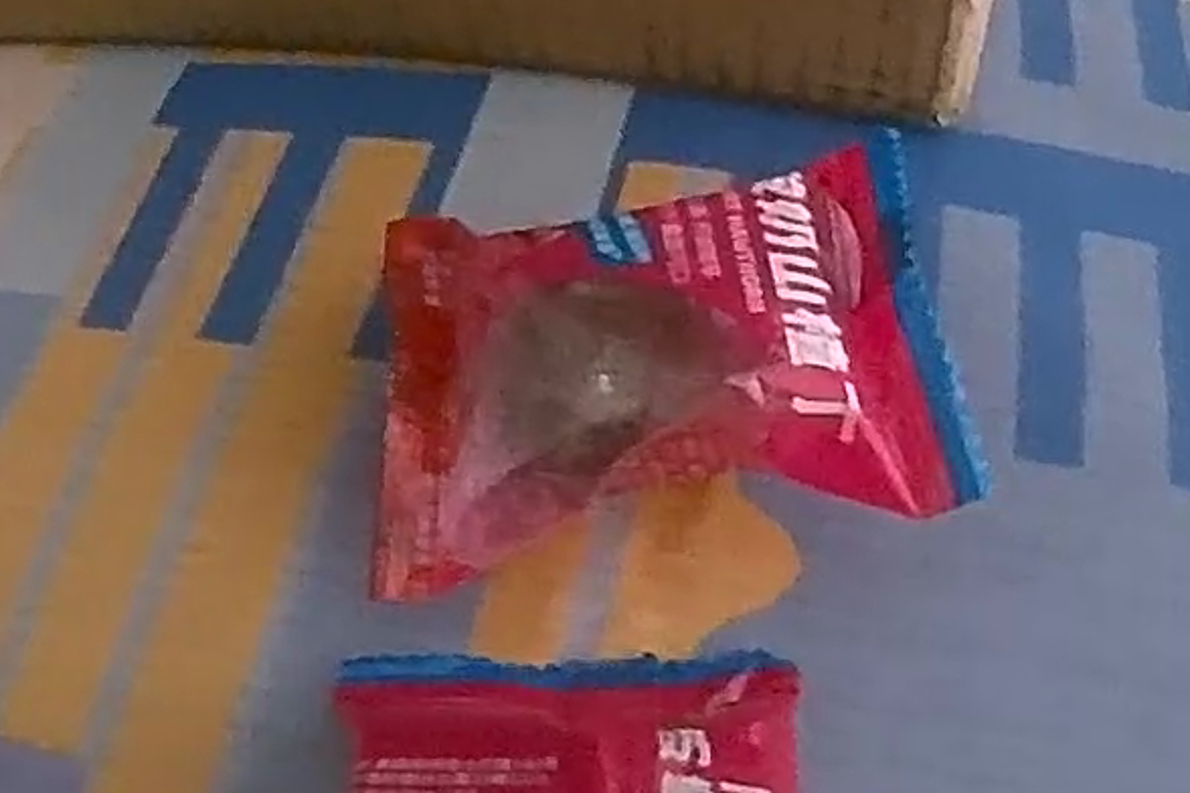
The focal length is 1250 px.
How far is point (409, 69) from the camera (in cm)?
20.7
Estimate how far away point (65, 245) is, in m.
0.197
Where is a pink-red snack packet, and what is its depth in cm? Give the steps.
Position in the image: (729, 330)
Opposite edges: (386, 418), (933, 319)
Span in the image = sqrt((933 - 386)^2 + (418 - 319)^2) = 556 px
Real span ≈ 6.8 cm
Distance = focal length * real span / span in the image = 1250 * 6.8 / 556 = 15.3 cm
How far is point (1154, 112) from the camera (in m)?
0.189
